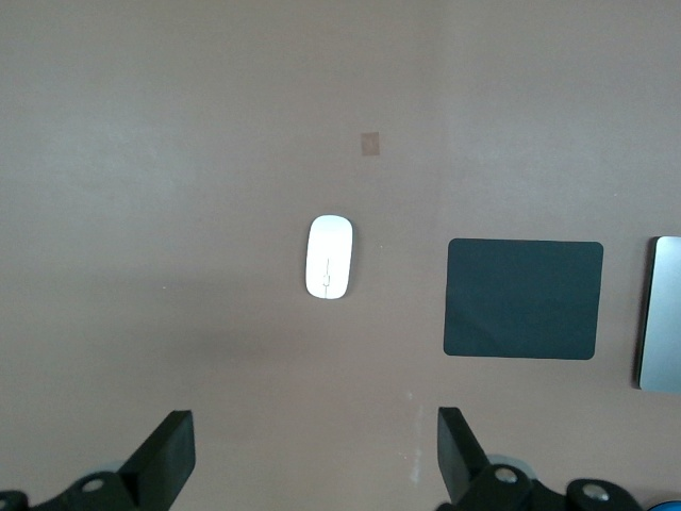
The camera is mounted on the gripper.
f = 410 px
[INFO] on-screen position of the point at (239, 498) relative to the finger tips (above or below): below
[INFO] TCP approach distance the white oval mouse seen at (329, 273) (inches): 15.5
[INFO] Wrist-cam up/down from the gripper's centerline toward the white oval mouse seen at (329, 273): up
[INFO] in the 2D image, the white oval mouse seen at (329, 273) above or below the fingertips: above
